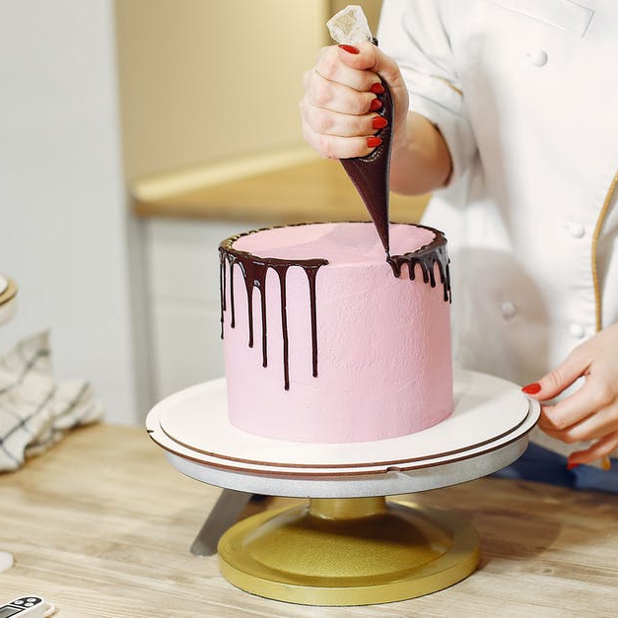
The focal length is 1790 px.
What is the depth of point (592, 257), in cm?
163.4
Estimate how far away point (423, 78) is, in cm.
168.3
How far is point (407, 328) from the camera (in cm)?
139.1
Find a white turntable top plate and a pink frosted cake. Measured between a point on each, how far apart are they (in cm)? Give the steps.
White turntable top plate: pixel (259, 453), depth ≈ 136.1 cm
Pink frosted cake: pixel (335, 331), depth ≈ 136.7 cm
Gap across the image ≈ 10.9 cm
Depth gap = 136.7 - 136.1 = 0.6 cm
Distance = sqrt(gap across the image^2 + depth gap^2) = sqrt(10.9^2 + 0.6^2) = 10.9 cm
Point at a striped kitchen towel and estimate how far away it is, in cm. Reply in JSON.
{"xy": [11, 413], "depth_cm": 173.3}
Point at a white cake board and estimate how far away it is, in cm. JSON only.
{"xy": [356, 457], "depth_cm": 135.1}
